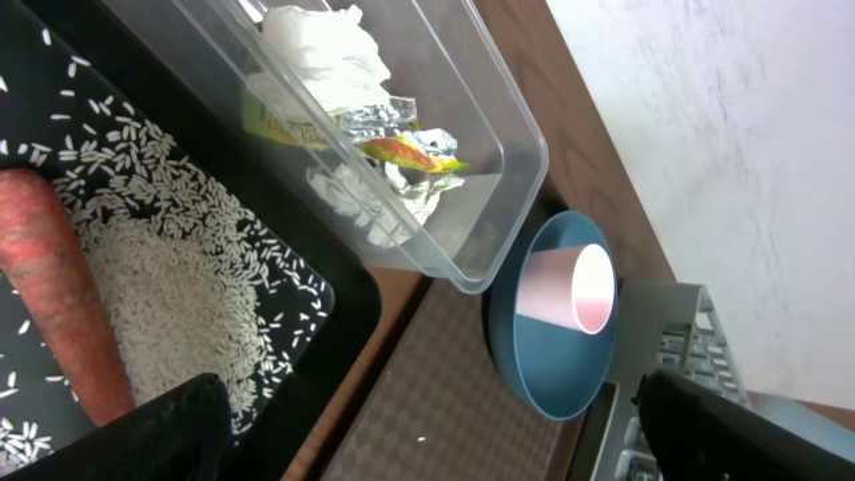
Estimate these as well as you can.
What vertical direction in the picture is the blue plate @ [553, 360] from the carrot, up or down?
Down
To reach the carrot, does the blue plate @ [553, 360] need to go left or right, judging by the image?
Left
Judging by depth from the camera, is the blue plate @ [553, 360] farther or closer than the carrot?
Farther
